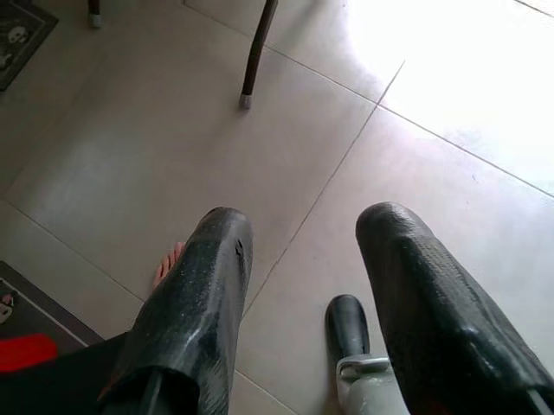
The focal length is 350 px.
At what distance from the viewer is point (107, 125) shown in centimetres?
85.5

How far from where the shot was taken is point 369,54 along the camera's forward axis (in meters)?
0.730

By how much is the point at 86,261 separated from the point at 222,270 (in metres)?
0.778

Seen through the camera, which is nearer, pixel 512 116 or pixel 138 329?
pixel 138 329

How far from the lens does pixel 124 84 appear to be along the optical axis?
34.10 inches

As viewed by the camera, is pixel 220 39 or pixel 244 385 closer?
pixel 244 385

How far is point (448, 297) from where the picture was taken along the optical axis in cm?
6.0

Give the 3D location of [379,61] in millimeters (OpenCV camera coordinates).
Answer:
(204, -299, 725)

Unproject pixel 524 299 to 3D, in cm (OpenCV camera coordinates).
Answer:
(43.1, 16.7, 61.9)

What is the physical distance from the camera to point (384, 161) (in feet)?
2.256

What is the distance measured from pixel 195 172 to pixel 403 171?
1.389 ft

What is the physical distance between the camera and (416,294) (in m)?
0.064

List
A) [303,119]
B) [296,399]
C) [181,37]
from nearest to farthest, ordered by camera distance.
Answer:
1. [296,399]
2. [303,119]
3. [181,37]

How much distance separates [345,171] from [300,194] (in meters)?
0.099

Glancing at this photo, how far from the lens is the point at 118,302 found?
69.7 centimetres

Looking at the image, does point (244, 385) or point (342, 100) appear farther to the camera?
point (342, 100)

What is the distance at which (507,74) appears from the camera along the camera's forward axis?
0.700m

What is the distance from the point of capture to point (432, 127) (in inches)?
27.26

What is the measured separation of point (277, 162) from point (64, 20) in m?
0.695

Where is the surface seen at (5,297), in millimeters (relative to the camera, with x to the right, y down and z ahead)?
(-556, 186, 702)

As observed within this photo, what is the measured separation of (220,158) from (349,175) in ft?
0.871

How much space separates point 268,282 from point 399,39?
56.7 centimetres

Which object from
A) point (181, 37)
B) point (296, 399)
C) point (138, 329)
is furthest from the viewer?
point (181, 37)
